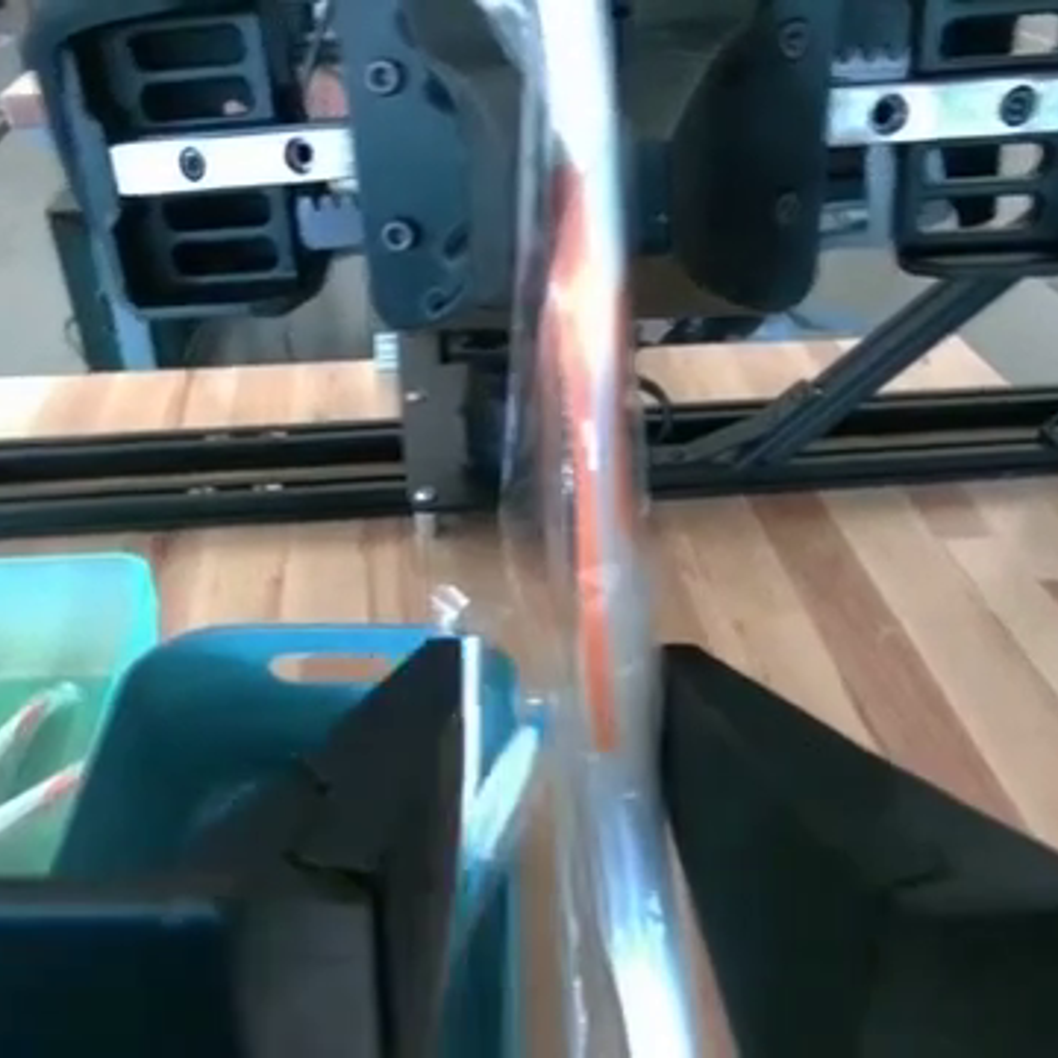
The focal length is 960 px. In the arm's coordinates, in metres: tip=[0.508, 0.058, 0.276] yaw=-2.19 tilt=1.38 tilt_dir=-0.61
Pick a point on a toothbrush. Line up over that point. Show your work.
Toothbrush: at (7, 745)
Where the gripper would land: (561, 703)
Error right in the image ~ -0.216 m
Error up in the image ~ 0.212 m, ignoring height (the point only appears below the landing spot because of the viewpoint)
Image right, in the arm's axes = (cos(yaw), sin(yaw)) = (cos(-2.19), sin(-2.19)) = (-0.580, -0.814)
Image up, in the arm's axes = (-sin(yaw), cos(yaw)) = (0.814, -0.580)
Move = error right * image right + error up * image up = -0.216 * (-0.580, -0.814) + 0.212 * (0.814, -0.580) = (0.298, 0.053) m
Target = tip + move = (0.508, 0.058) + (0.298, 0.053) = (0.806, 0.111) m
Distance to move = sqrt(0.298**2 + 0.053**2) = 0.303 m
Lined up before the move (within 0.02 m)? 0.303 >= 0.02, so no
